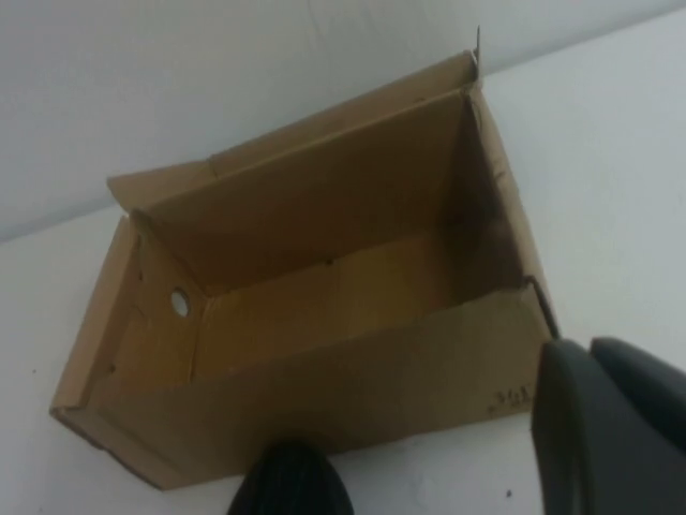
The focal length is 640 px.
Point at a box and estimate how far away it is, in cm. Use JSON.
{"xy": [327, 283], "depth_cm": 59.7}
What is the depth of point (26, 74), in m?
0.759
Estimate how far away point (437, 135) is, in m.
0.508
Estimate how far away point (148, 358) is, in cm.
51.1
